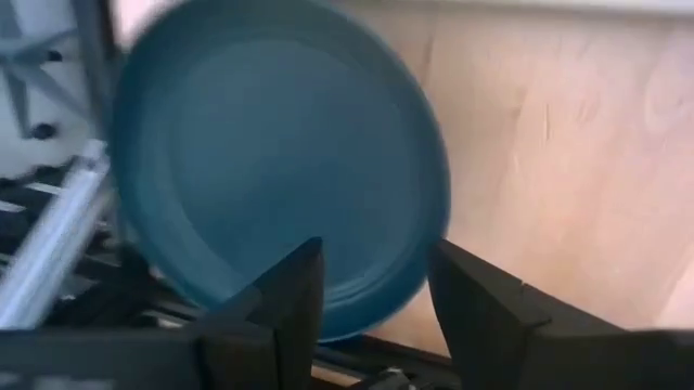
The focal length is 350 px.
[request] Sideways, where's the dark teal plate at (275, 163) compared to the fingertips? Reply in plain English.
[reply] Roughly 50 mm to the left for the dark teal plate at (275, 163).
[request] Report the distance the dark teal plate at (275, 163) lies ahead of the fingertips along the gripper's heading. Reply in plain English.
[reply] Looks like 93 mm.
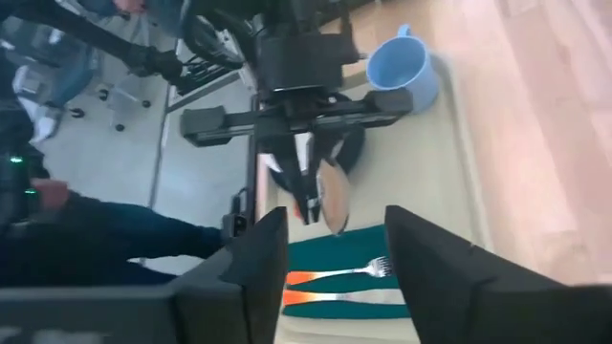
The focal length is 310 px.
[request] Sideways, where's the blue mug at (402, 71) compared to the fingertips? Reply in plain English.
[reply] Roughly 143 mm to the right for the blue mug at (402, 71).
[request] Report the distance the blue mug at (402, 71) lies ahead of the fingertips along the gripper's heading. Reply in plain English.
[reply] Looks like 413 mm.
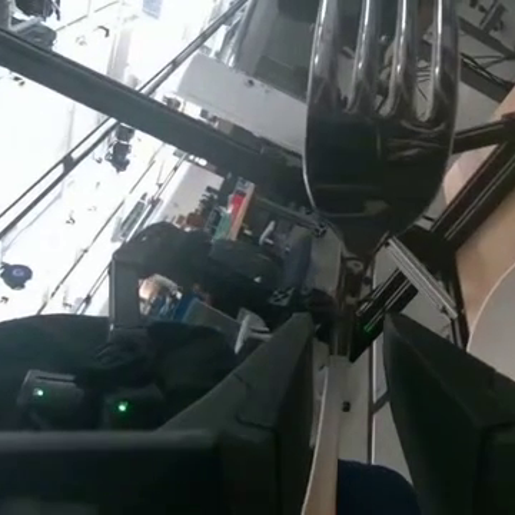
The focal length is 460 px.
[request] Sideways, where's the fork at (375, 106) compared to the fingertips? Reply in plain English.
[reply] Roughly 3 mm to the right for the fork at (375, 106).
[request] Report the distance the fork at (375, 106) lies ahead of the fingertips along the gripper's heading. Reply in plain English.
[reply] Looks like 8 mm.
